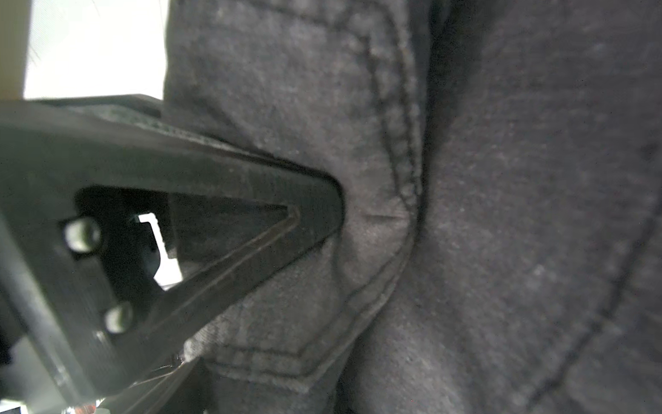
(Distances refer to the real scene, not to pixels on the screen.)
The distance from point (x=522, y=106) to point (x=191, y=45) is 75 millimetres.
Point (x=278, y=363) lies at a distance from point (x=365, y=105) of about 74 millimetres.
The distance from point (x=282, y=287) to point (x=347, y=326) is 24 millimetres.
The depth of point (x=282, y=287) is 90 millimetres.
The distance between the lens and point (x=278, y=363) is 86 millimetres.
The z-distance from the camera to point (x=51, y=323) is 53 millimetres.
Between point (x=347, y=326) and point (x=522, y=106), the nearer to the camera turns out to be point (x=522, y=106).
